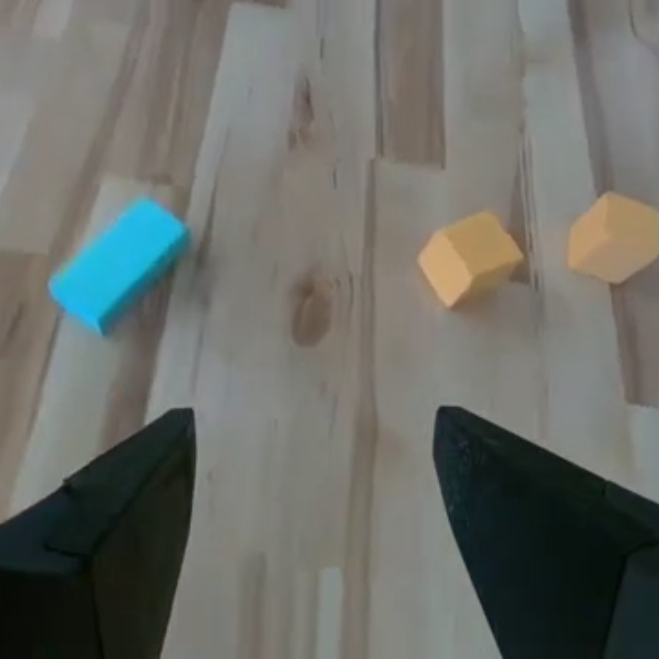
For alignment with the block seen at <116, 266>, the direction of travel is left.
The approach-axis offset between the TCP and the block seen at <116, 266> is 153 millimeters.
